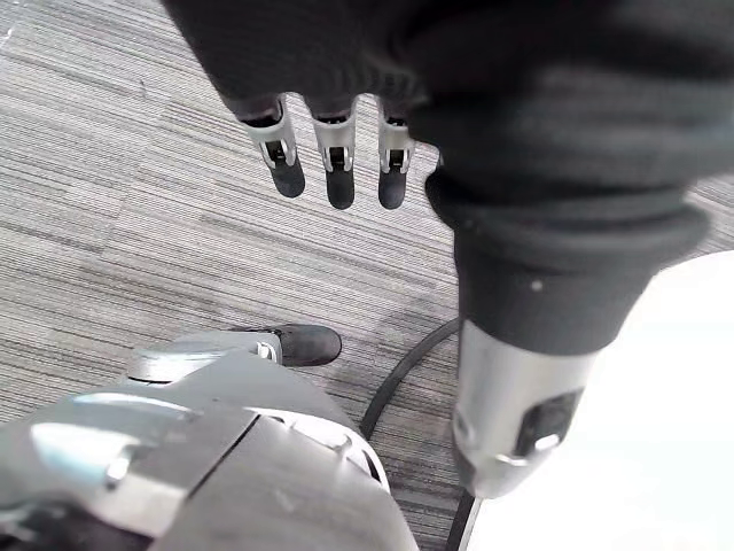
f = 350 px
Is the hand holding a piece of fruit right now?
No, there's no fruit in the hand.

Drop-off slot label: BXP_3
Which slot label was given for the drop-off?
The drop-off slot label is BXP_3.

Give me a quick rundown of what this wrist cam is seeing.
A robotic hand with silver and black segments fills much of the frame, with dark-tipped fingers pointing into view. Behind it is a grey streaky floor with a dark cable running across it. A bright white surface takes up the lower right.

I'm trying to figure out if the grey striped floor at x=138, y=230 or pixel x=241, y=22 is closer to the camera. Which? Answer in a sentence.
Pixel x=241, y=22 is closer.

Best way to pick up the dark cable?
Pinch it gently, no sharp bends or yanking.

